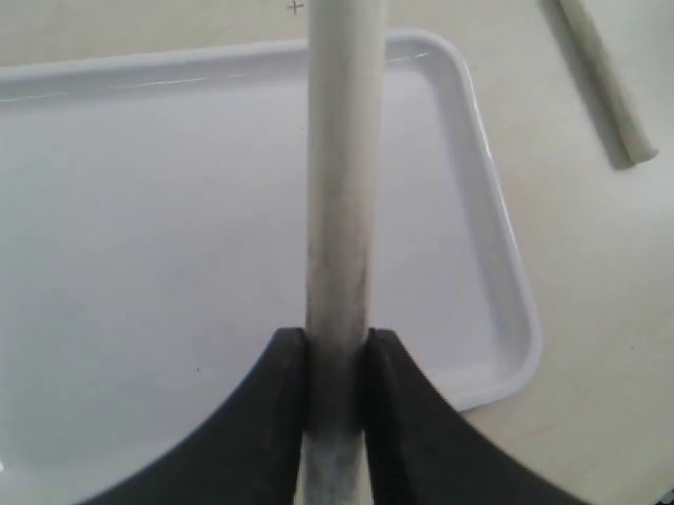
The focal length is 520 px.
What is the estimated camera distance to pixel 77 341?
23.2 cm

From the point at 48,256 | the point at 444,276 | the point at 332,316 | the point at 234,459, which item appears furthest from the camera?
the point at 444,276

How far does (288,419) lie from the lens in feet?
0.267

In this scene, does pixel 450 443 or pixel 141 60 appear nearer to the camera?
pixel 450 443

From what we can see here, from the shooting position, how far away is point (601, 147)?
0.299 meters

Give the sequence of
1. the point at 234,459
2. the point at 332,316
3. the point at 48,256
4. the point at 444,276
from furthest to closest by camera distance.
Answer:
the point at 444,276 > the point at 48,256 > the point at 332,316 > the point at 234,459

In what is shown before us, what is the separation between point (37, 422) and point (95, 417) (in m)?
0.023

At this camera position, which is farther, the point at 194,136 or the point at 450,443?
the point at 194,136

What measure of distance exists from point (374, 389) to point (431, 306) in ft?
0.560

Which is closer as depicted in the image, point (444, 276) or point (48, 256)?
point (48, 256)

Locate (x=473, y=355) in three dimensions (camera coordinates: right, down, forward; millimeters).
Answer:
(69, 63, 261)

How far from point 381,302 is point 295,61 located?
0.438ft

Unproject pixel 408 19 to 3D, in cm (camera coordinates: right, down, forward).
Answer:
(4.1, -11.9, 29.5)

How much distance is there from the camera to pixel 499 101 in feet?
0.965

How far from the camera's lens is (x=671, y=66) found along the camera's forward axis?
31.8cm

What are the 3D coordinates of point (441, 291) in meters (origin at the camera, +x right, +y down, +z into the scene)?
(0.054, 0.032, 0.265)

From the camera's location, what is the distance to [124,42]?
0.869ft

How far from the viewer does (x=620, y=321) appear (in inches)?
10.99

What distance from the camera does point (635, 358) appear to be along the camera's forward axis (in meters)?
0.276

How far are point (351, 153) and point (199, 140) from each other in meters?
0.188

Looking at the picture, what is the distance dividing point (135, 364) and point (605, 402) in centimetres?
23.2

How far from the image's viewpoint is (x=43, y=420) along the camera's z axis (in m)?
0.223

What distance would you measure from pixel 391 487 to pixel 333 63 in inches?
2.65
